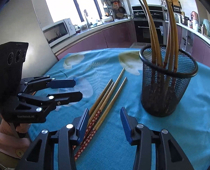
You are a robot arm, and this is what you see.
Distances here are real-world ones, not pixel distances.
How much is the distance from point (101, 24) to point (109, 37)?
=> About 79.0 centimetres.
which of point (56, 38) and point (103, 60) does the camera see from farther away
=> Point (56, 38).
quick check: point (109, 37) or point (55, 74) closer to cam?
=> Point (55, 74).
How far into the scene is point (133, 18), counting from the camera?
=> About 178.3 centimetres.
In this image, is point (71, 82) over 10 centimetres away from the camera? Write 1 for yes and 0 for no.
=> 1
